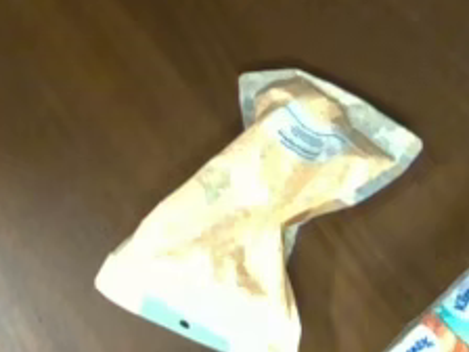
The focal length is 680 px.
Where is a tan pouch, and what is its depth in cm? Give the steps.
Pixel: (193, 275)
Edge pixels: (186, 336), (332, 84)
Size in the image = √((332 − 186)² + (336 − 84)²) = 291 px
Physical size ≈ 21.5 cm
Depth = focal length × physical size / size in the image = 680 × 21.5 / 291 = 50.2 cm
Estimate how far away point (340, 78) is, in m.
0.531
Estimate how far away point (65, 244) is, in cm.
52.0
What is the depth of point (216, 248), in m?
0.472
